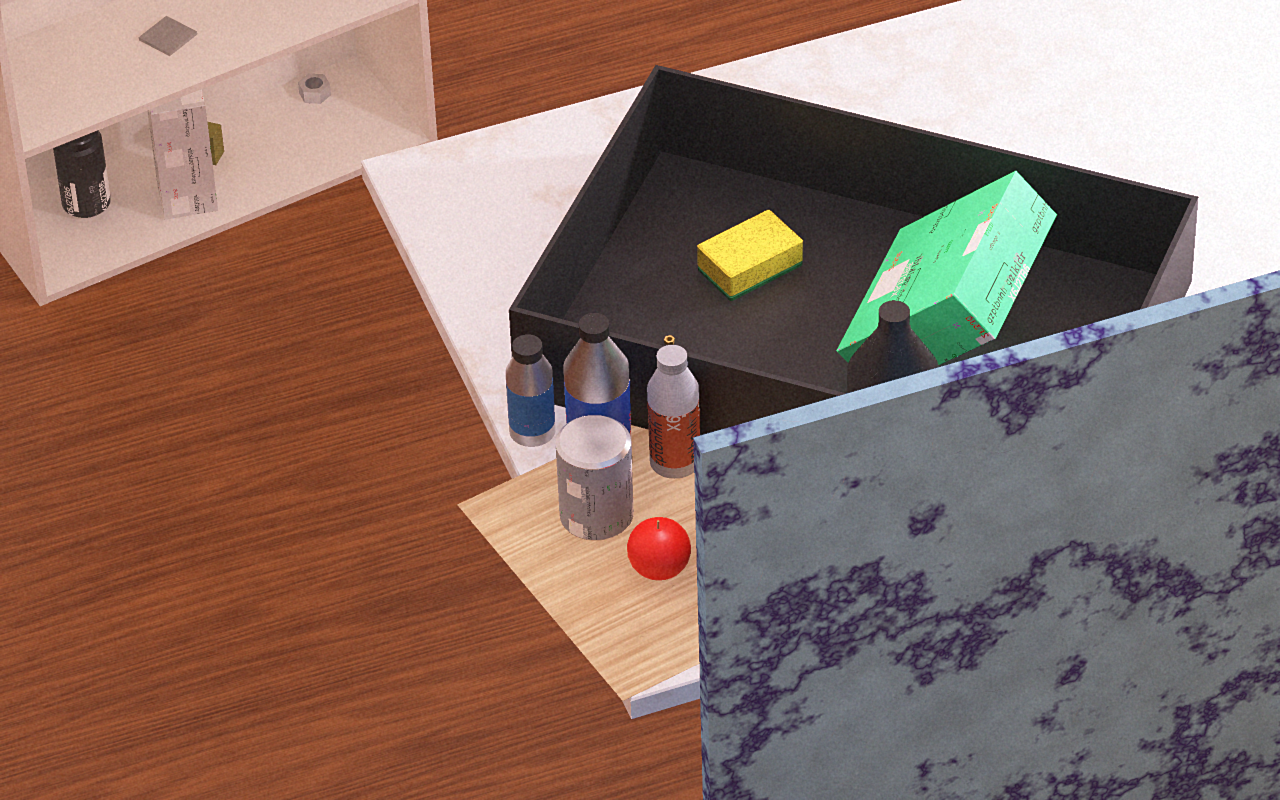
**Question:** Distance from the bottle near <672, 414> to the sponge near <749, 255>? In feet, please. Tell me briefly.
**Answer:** About 1.0 feet.

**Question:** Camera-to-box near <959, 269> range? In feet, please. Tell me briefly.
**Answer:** 15.2 feet.

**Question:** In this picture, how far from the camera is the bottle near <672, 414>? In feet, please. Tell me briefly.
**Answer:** Somewhere near 15.1 feet.

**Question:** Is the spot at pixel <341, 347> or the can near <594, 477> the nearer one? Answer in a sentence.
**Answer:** I'd say the can near <594, 477>.

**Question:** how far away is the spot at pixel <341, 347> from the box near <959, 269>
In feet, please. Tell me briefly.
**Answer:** Best guess: 5.1 feet.

